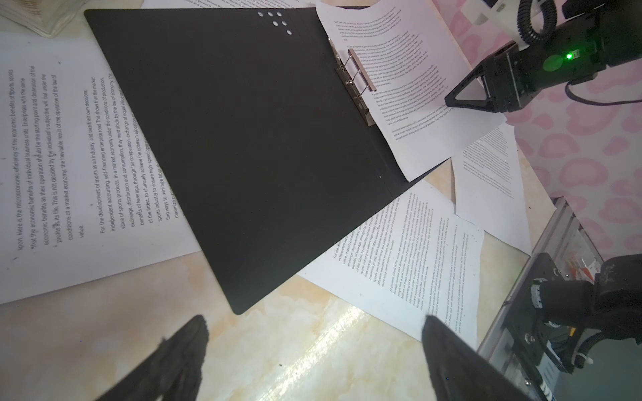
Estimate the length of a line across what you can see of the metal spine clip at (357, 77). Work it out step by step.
Real size ~ 3.5 cm
Opposite edges: (344, 85), (366, 72)
Size in pixels = sqrt((366 - 344)**2 + (85 - 72)**2) = 26 px
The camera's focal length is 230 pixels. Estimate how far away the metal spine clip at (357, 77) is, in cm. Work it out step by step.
Distance from the camera = focal length * real size / size in pixels = 230 * 3.5 / 26 = 31.0 cm
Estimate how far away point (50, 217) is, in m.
0.169
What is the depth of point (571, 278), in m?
0.438
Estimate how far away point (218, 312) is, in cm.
19.5
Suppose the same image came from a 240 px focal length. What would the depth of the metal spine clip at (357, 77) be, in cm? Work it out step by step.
Distance from the camera = focal length * real size / size in pixels = 240 * 3.5 / 26 = 32.3 cm
